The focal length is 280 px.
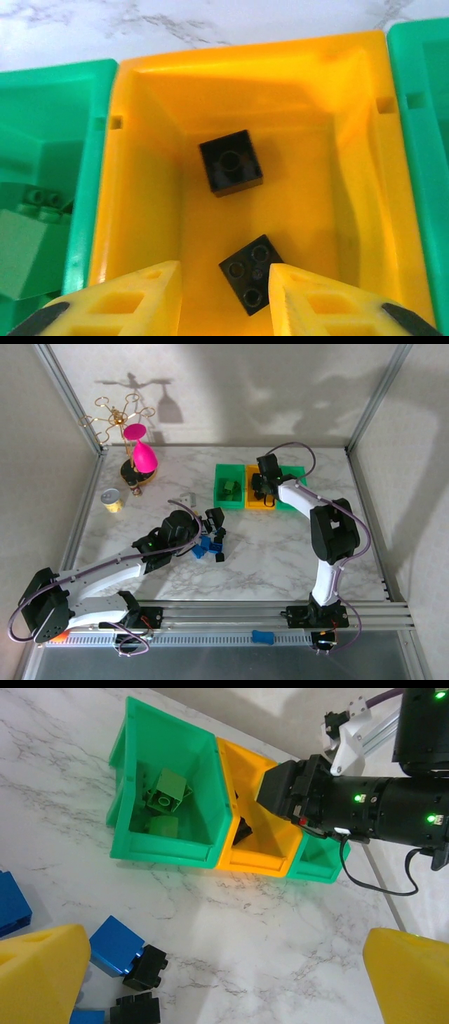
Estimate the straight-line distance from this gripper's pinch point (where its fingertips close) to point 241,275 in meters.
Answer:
0.060

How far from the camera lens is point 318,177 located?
0.574 feet

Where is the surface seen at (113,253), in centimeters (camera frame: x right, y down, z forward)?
(-4.4, 3.3, 10.9)

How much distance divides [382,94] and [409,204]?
1.69 inches

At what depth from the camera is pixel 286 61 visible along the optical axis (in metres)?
0.120

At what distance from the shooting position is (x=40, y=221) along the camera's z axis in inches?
5.59

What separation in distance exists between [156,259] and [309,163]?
0.109 m

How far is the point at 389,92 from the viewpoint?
106 mm

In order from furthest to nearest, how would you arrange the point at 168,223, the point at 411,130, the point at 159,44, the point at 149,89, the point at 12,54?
1. the point at 12,54
2. the point at 159,44
3. the point at 168,223
4. the point at 149,89
5. the point at 411,130

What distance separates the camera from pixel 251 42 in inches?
8.36

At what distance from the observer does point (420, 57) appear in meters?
0.106

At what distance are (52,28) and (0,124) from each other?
0.128m

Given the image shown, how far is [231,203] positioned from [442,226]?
0.367ft

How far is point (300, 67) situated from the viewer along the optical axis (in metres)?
0.123

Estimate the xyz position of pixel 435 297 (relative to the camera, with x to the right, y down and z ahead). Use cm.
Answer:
(6.7, 4.1, 8.7)

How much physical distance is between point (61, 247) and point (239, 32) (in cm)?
19.4

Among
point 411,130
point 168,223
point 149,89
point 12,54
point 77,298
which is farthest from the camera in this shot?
point 12,54

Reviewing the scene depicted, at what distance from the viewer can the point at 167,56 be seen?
12.6 centimetres

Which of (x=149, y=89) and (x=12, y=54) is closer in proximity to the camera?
(x=149, y=89)

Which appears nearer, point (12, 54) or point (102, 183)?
point (102, 183)

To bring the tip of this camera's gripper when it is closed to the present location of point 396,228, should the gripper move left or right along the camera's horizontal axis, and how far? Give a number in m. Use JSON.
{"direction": "right", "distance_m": 0.059}

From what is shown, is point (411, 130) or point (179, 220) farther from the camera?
point (179, 220)

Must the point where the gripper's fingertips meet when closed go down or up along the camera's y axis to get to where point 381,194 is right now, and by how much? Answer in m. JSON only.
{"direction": "up", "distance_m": 0.027}

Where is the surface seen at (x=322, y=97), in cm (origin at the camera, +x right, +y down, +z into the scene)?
(5.2, -3.8, 14.5)

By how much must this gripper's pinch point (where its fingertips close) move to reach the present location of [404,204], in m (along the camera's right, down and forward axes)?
(0.062, -0.024, 0.003)

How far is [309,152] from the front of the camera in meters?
0.179

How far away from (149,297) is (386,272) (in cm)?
8.4
